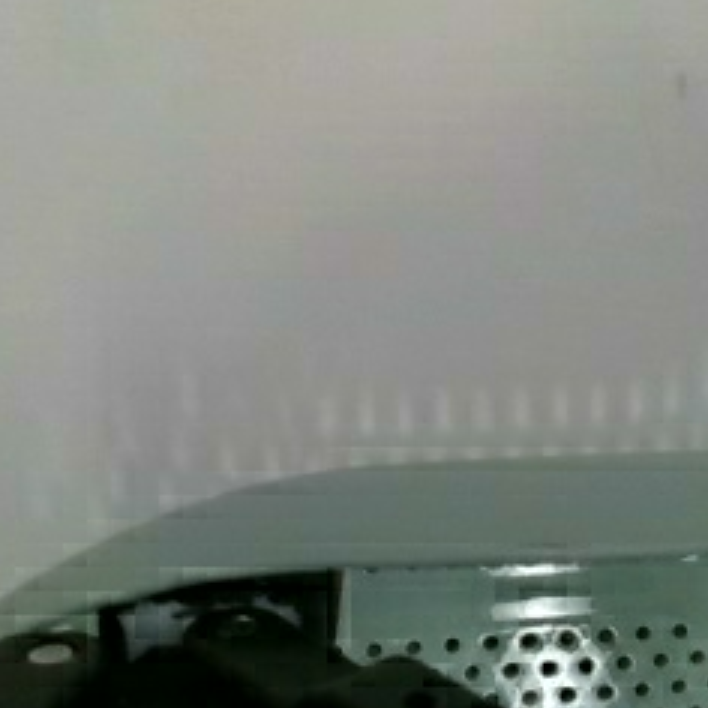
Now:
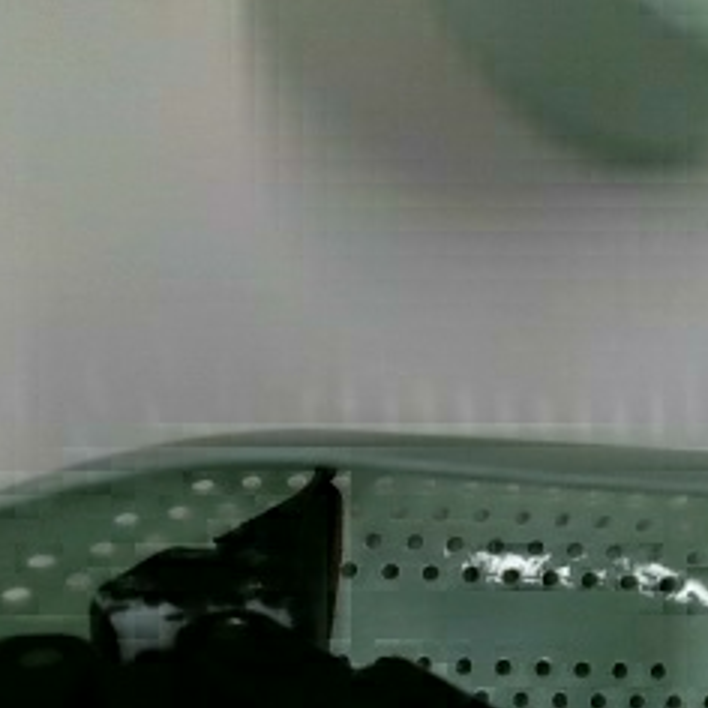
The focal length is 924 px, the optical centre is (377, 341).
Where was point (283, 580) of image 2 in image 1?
on the gripper
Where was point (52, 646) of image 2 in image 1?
on the gripper
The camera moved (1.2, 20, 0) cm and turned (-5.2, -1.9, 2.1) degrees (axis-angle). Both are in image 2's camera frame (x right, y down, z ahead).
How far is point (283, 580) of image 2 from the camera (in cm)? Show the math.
Match in image 1: it moves with the camera, so can't triangulate
Depth by eye ≈ 11.8 cm
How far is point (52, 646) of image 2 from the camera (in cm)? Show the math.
Match in image 1: it moves with the camera, so can't triangulate
Depth by eye ≈ 9.4 cm
